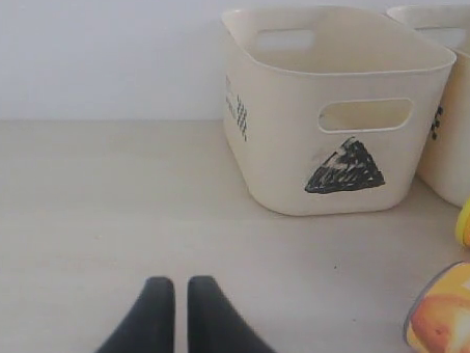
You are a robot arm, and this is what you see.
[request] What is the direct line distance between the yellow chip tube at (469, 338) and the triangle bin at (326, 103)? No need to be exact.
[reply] approx 8 inches
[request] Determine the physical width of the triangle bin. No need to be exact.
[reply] I'd say 9 inches.
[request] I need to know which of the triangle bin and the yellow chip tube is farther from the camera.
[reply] That would be the triangle bin.
